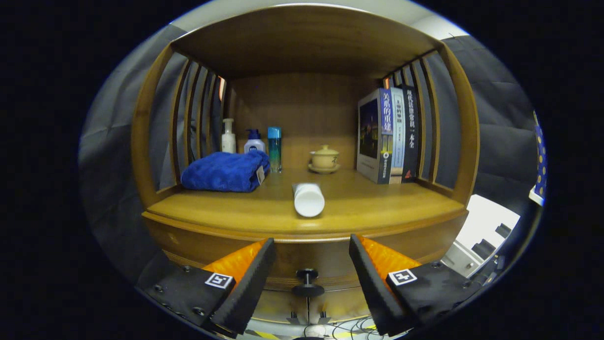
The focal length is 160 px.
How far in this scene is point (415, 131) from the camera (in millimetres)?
306

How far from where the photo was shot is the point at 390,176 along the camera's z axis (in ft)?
1.091

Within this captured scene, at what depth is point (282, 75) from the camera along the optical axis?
47.3 cm

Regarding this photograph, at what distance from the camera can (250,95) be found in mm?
491

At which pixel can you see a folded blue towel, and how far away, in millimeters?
(224,172), 289 millimeters

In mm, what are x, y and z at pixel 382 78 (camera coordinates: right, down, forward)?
(286, -387, 444)

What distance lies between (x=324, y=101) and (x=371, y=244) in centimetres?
50.7

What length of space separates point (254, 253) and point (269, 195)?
0.582ft

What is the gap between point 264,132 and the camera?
1.704 feet

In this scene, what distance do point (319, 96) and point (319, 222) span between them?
0.470 meters

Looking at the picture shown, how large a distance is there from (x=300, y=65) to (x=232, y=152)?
0.387 meters

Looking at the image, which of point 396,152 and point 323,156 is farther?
point 323,156

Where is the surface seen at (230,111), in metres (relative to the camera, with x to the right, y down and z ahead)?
(-0.257, -0.238, 0.503)

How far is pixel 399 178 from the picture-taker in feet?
1.093

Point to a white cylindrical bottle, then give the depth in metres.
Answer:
(308, 199), 0.195 metres

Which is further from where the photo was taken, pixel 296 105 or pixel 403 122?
pixel 296 105

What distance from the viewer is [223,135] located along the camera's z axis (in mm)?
467

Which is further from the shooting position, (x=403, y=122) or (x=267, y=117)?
(x=267, y=117)

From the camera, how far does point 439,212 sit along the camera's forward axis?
0.173 m

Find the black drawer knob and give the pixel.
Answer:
(307, 281)

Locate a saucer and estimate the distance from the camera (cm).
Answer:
(324,170), 44.1 cm
